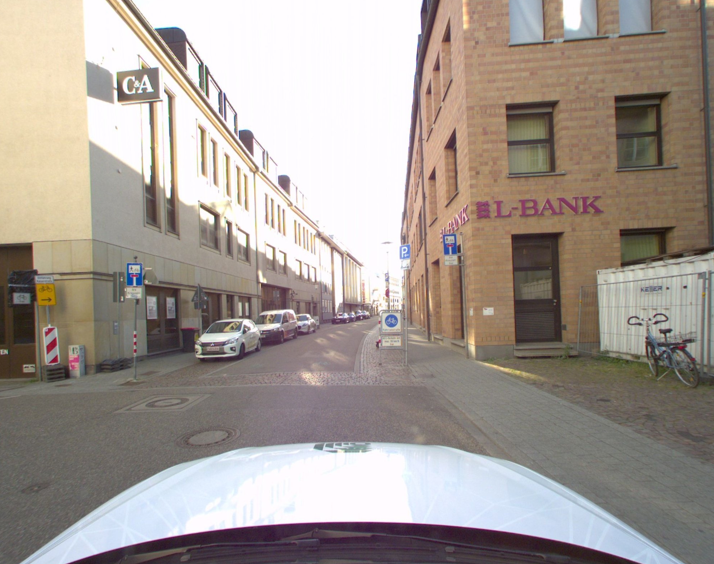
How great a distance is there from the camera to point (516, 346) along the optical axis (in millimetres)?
10148

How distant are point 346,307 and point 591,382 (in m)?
58.7

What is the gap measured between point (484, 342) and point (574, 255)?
3.49 meters

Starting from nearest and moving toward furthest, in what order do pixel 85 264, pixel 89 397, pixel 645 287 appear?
1. pixel 89 397
2. pixel 645 287
3. pixel 85 264

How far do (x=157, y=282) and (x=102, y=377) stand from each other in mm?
3136

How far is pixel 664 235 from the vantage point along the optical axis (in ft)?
35.3

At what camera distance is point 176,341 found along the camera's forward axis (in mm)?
14403

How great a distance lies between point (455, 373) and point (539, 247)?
19.3 ft

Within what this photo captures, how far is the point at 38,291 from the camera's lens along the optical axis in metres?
9.39

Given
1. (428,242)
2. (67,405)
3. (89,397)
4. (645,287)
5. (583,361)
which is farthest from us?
(428,242)

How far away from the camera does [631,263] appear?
10.7 metres

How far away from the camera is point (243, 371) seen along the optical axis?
9422 millimetres

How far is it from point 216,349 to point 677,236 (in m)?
14.4

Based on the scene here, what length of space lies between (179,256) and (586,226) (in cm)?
1489

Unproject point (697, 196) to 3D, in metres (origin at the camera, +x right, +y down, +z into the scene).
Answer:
(9.46, -2.30, 10.54)

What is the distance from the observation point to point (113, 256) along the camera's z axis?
430 inches

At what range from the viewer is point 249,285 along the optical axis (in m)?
23.4

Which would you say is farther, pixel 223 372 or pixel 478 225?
pixel 478 225

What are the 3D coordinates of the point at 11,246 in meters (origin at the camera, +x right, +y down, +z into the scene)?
(-10.68, -1.09, 10.29)

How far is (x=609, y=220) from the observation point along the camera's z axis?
10.5 meters

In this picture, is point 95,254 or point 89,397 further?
point 95,254

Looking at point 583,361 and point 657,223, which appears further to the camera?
point 657,223

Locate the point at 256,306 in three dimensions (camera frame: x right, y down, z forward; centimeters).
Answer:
(-728, 178, 2467)
